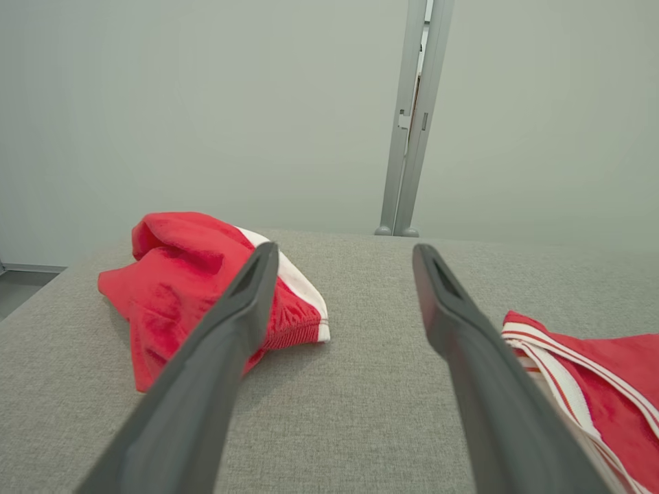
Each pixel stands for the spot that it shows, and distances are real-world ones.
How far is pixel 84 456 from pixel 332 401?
157 millimetres

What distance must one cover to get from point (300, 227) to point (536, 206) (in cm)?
54.9

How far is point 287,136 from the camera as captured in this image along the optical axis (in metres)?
0.70

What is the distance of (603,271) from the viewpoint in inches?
16.35

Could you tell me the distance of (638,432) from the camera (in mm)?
203

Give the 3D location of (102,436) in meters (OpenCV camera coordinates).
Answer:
(-0.144, 0.121, 0.212)

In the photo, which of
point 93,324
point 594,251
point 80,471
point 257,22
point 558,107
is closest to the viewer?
point 80,471

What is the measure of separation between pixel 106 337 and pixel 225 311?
270mm

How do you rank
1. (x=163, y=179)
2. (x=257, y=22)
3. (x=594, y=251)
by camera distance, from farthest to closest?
(x=163, y=179)
(x=257, y=22)
(x=594, y=251)

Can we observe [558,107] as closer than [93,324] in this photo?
No

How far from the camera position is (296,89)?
0.65 metres

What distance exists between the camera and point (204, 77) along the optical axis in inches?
25.37

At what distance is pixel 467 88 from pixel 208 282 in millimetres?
650

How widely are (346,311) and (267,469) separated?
0.14 meters

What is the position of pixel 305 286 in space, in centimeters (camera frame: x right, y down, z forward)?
(-1.9, 3.3, 28.4)

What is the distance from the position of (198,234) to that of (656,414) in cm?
32.3

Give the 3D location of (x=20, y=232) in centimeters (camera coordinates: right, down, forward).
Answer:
(-77.2, -3.5, 82.1)

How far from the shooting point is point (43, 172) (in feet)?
2.44

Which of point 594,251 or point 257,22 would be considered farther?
point 257,22

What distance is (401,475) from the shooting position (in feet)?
0.66

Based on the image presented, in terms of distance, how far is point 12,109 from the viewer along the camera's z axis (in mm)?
677

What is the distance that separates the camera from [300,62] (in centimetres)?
62.8

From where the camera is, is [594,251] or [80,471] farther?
[594,251]
